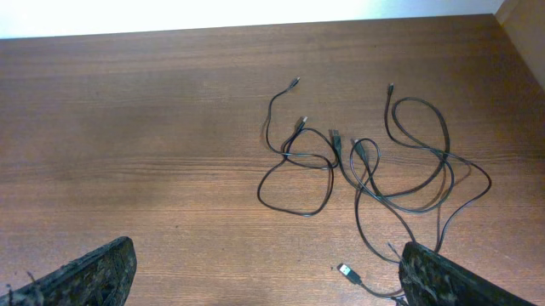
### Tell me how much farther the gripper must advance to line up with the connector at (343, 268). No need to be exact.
9 in more.

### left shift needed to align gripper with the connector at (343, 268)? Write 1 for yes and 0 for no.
0

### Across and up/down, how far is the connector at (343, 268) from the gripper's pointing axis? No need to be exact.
Shift 4 in to the right and 10 in down.

